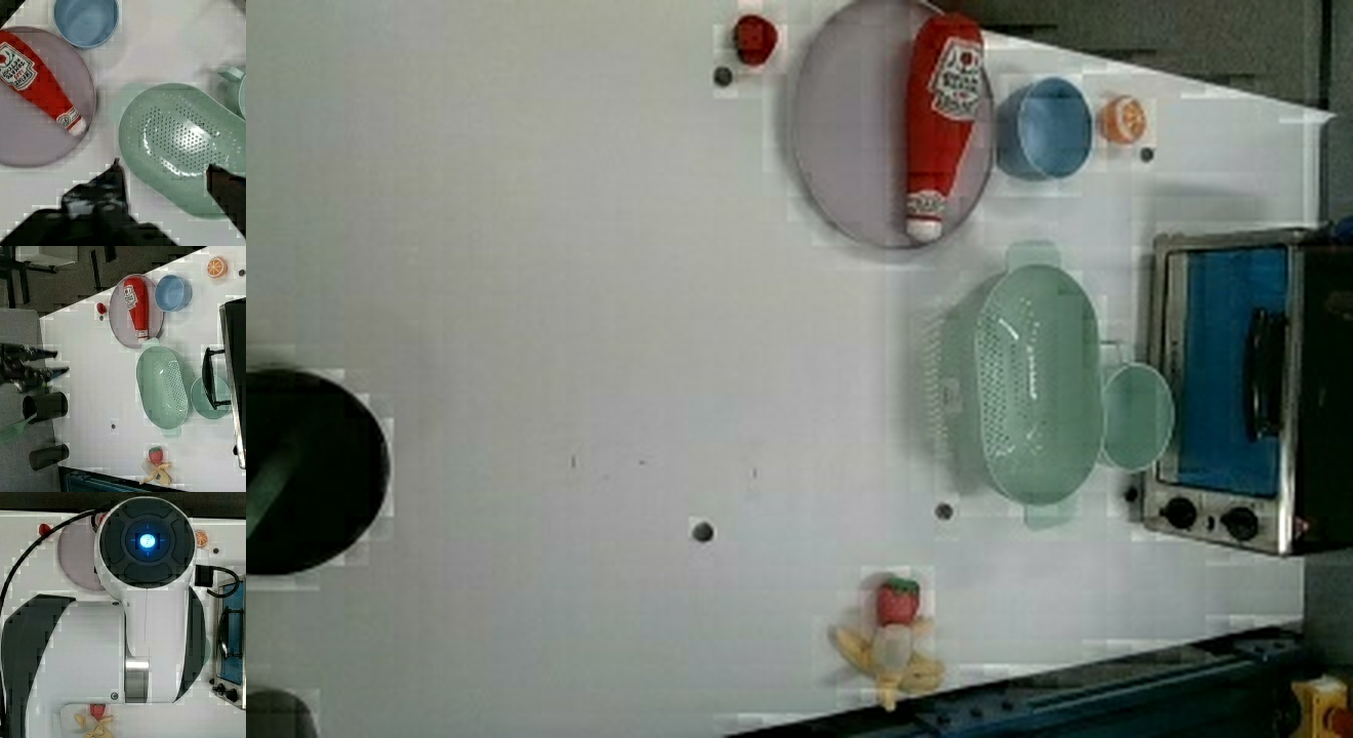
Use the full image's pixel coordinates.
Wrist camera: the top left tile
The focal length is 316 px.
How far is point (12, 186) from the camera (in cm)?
57.8
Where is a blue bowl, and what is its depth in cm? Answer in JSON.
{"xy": [86, 20], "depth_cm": 57.0}
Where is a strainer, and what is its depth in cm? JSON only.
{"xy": [192, 147], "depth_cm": 56.2}
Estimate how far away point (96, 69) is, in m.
0.586
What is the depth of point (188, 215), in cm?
58.8
